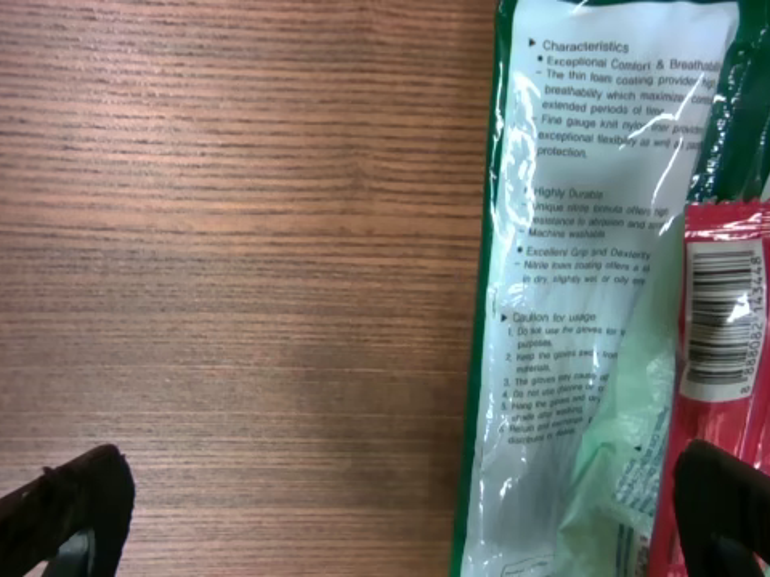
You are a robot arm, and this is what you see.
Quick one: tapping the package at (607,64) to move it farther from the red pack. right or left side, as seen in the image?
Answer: right
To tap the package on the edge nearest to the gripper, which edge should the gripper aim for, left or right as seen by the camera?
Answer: left
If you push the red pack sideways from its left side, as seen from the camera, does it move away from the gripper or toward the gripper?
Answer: away from the gripper
